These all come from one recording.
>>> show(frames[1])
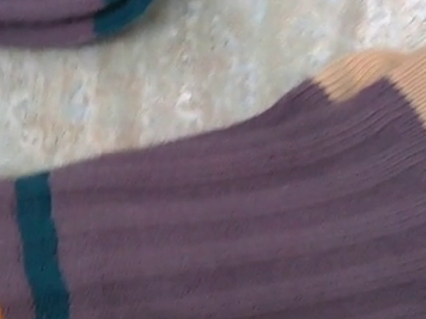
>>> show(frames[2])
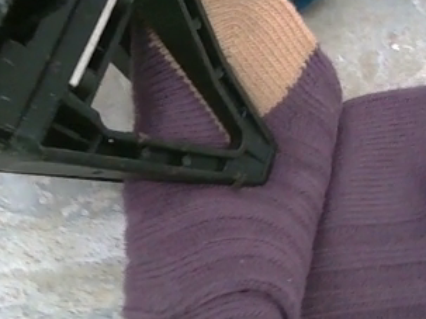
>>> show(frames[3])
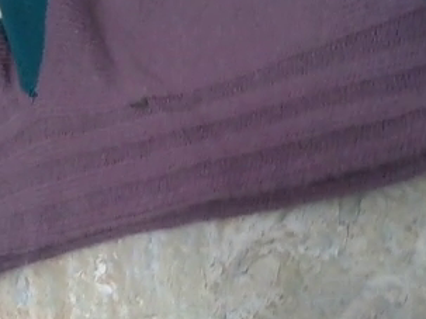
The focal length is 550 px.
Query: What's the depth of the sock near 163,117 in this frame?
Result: 15.9 cm
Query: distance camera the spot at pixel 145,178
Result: 15.7 cm
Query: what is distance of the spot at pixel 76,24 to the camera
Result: 17.1 cm
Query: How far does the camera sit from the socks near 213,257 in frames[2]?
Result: 13.7 cm
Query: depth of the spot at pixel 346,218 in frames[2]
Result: 16.8 cm
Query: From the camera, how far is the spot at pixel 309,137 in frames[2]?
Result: 16.1 cm
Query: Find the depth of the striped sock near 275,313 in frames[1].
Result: 12.9 cm
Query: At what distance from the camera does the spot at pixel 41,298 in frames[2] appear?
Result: 17.3 cm
